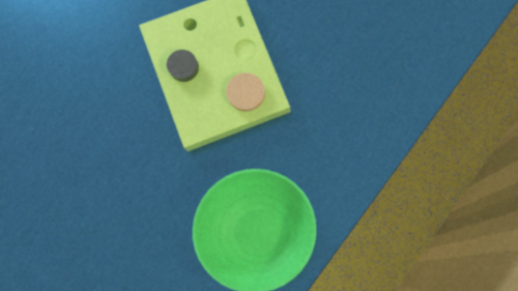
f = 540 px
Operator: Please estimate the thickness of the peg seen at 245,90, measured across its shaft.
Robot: Roughly 5.1 centimeters
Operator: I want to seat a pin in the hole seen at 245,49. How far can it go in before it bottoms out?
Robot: Roughly 0.4 centimeters
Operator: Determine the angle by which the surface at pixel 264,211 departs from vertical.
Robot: Roughly 85 deg
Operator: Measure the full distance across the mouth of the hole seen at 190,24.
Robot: Roughly 1.9 centimeters
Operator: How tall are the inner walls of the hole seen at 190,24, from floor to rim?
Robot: Roughly 1.8 centimeters
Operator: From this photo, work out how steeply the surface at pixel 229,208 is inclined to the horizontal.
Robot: Roughly 43 deg
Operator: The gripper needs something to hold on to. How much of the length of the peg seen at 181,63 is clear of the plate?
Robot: Roughly 1.5 centimeters
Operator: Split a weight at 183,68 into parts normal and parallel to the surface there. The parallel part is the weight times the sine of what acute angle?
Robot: Roughly 0 deg
